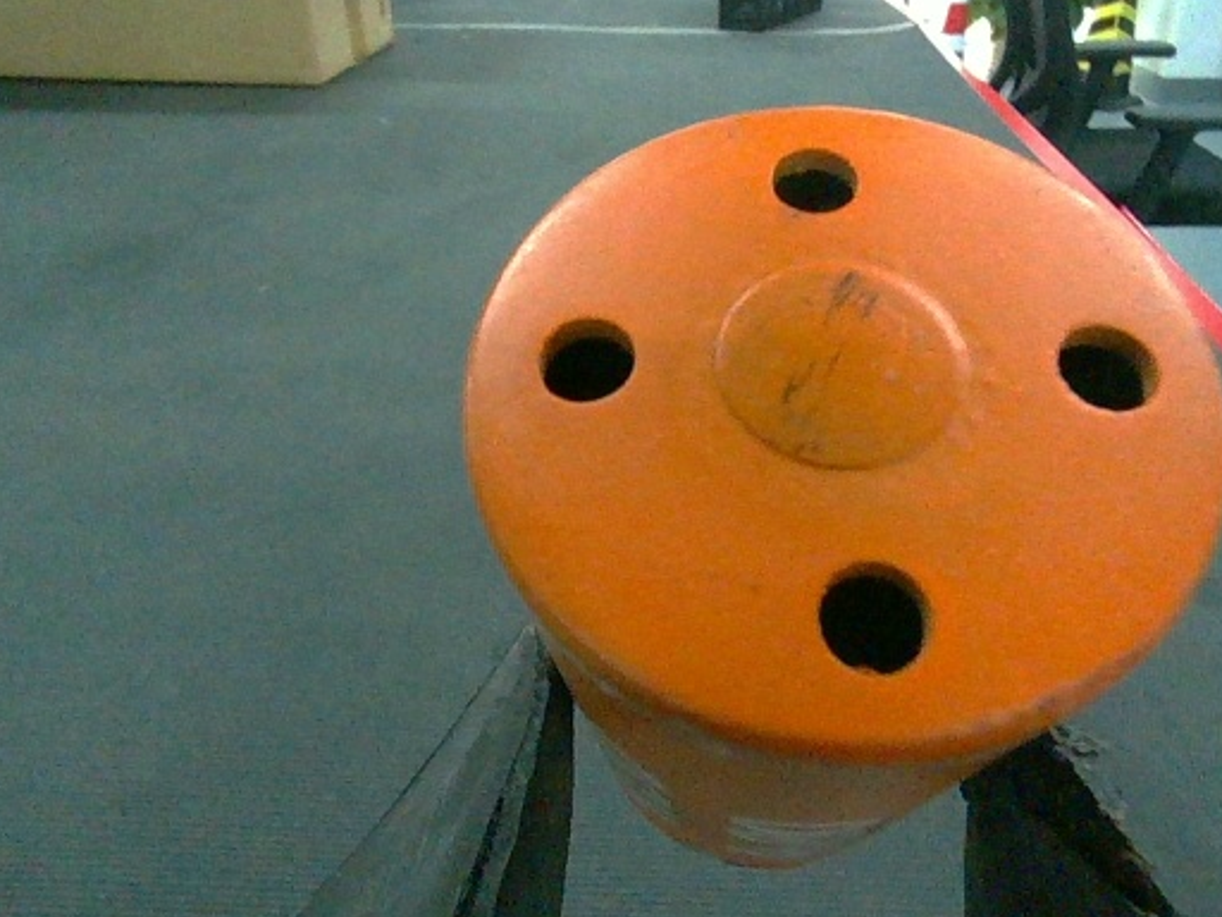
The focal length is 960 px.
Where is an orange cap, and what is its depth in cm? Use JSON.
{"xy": [848, 457], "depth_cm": 6.3}
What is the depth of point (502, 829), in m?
0.072
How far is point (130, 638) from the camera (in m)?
0.376
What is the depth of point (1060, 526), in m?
0.063
